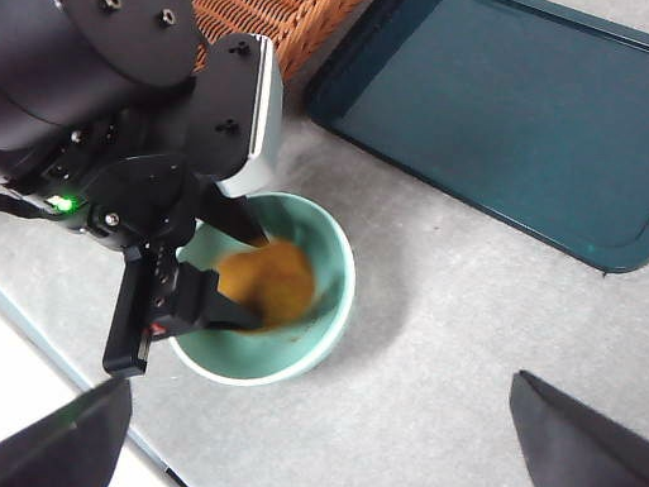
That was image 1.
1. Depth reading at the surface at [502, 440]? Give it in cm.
I'd say 31.8 centimeters.
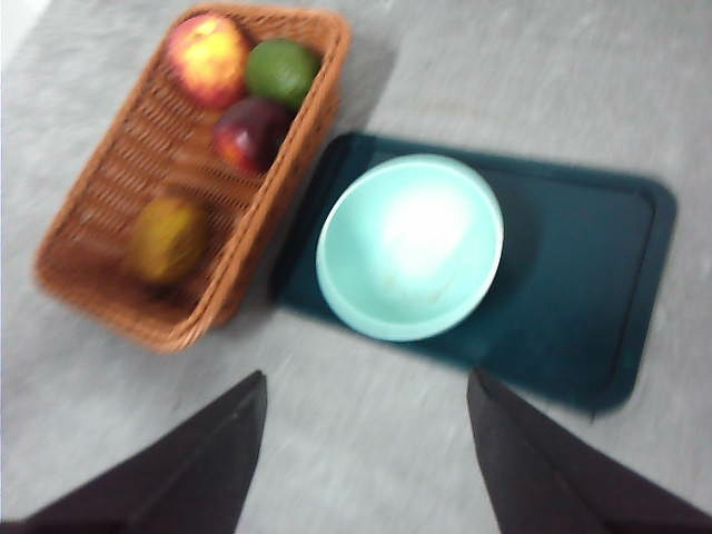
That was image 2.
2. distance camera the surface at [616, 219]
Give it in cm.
Roughly 34.3 centimeters from the viewpoint.
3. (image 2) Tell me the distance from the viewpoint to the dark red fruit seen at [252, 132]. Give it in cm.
Roughly 39.5 centimeters from the viewpoint.
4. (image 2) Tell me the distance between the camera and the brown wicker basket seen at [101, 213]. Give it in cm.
About 45.0 centimeters from the camera.
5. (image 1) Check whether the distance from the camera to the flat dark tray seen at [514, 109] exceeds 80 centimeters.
No
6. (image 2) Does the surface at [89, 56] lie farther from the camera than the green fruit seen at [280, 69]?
Yes
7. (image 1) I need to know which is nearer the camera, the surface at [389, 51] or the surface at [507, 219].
The surface at [507, 219].
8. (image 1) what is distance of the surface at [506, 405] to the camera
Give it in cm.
Maybe 32.5 centimeters.
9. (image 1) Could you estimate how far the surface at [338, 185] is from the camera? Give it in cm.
I'd estimate 41.2 centimeters.
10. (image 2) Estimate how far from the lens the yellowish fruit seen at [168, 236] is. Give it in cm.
39.3 centimeters.
